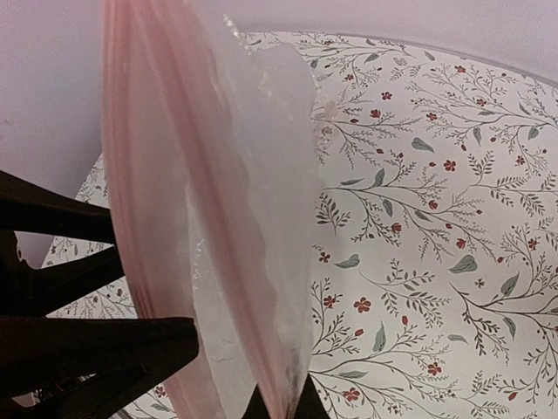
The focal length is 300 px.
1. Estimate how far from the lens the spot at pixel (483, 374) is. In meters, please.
Depth: 0.222 m.
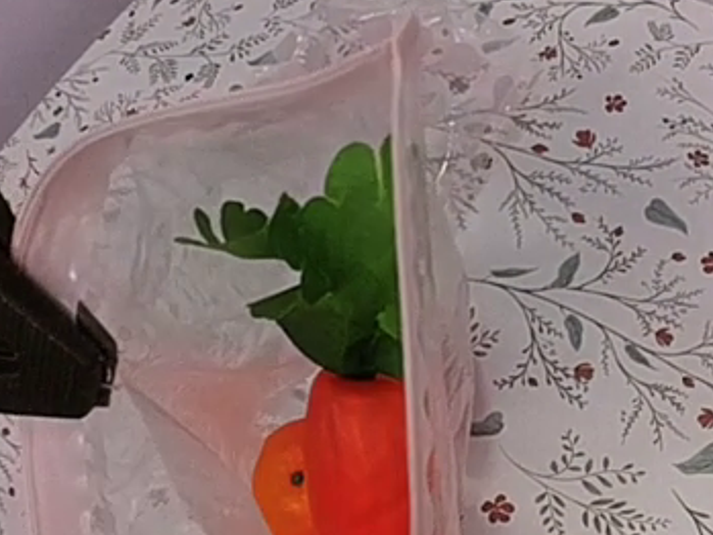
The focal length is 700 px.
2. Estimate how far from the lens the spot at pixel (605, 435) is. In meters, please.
Depth: 0.366 m.
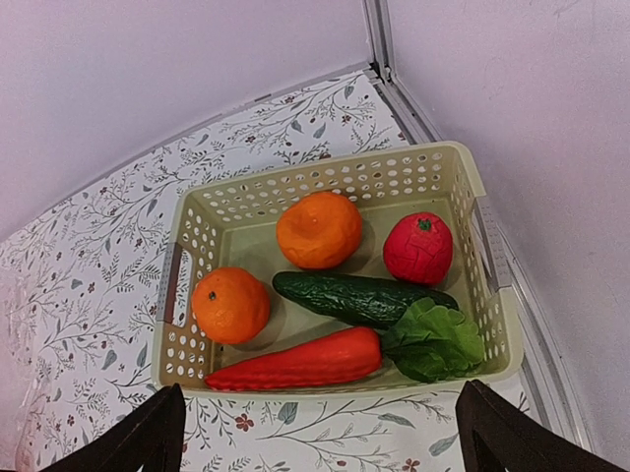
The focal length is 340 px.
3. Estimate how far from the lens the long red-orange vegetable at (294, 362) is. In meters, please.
Depth: 0.273 m.
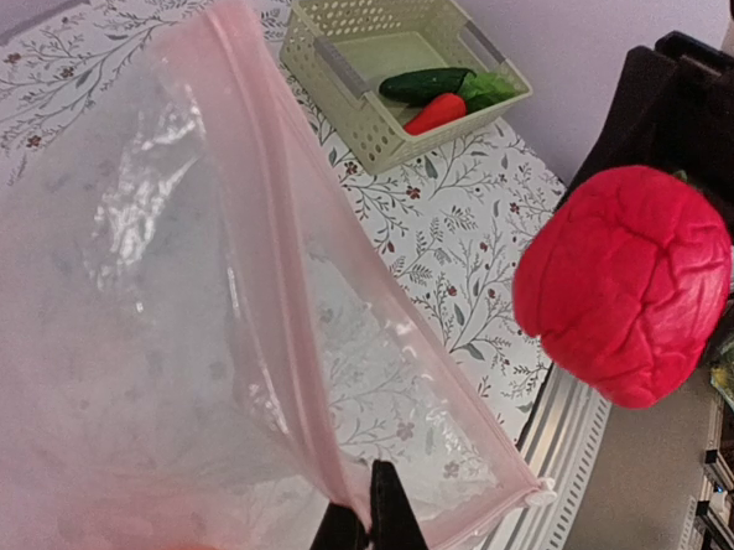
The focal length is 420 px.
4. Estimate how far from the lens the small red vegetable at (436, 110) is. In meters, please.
Depth: 0.470 m.
